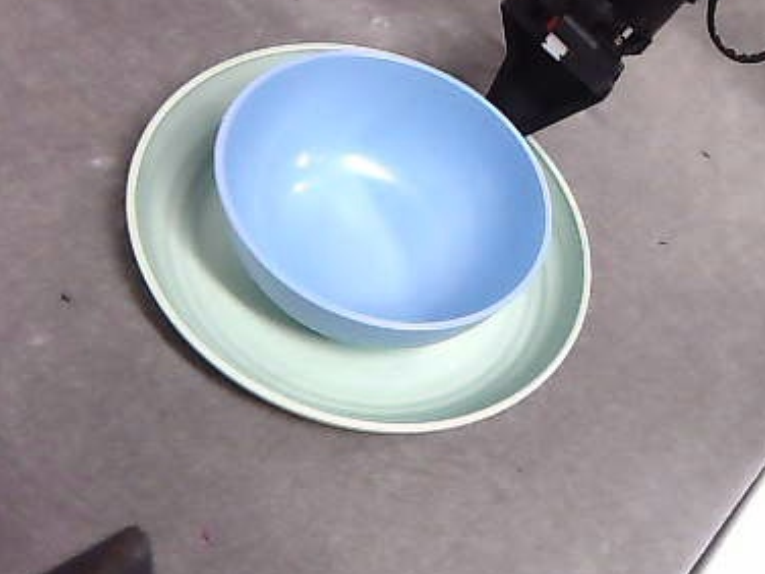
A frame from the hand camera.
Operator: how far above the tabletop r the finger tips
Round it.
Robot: 0.23m.
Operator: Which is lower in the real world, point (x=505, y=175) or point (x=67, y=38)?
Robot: Point (x=67, y=38).
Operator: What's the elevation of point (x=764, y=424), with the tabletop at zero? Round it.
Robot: 0.00m.
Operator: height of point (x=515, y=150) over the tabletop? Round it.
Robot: 0.05m.
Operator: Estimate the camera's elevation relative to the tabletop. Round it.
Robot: 0.34m.
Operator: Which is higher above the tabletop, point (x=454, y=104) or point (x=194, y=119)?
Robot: Point (x=454, y=104).
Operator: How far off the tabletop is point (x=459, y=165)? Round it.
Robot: 0.03m.
